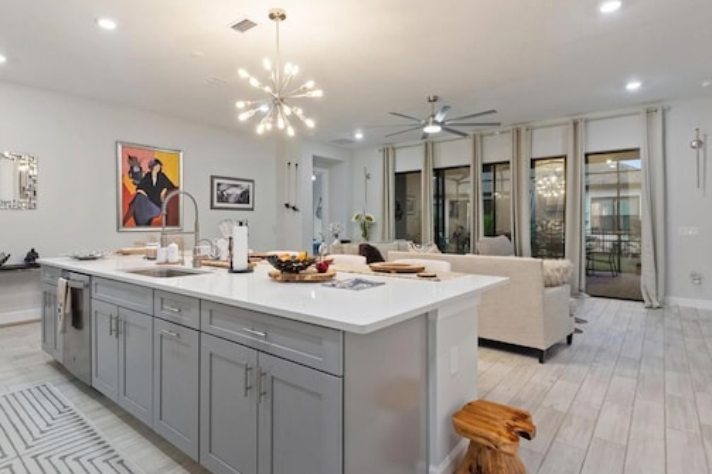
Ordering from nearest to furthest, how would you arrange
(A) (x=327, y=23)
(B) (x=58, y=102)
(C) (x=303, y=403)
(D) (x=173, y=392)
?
1. (C) (x=303, y=403)
2. (D) (x=173, y=392)
3. (A) (x=327, y=23)
4. (B) (x=58, y=102)

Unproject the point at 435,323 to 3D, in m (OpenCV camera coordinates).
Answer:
(0.35, 0.39, 1.87)

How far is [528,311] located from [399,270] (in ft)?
5.68

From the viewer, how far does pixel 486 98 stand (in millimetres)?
5600

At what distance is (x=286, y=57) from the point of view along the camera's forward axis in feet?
13.0

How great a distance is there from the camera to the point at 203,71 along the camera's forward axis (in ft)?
13.9

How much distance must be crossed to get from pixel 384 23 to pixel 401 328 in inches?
107

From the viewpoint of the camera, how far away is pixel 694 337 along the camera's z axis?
4605 millimetres

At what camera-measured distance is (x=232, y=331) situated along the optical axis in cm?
172

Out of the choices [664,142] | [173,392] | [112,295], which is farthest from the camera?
[664,142]

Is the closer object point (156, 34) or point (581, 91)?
point (156, 34)

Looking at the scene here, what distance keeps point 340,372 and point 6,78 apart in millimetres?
5469

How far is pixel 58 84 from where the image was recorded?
14.8 feet

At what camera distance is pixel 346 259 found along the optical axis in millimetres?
3137

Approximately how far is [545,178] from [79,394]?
23.6ft

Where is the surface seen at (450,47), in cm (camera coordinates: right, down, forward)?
(90, -183, 386)

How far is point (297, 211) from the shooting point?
801 centimetres

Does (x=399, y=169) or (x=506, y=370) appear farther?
(x=399, y=169)

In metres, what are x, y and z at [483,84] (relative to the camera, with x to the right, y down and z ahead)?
(1.54, -1.88, 4.97)

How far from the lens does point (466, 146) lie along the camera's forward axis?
798cm

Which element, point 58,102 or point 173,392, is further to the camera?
point 58,102

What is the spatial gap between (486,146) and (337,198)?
138 inches

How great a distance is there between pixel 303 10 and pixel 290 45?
678 millimetres
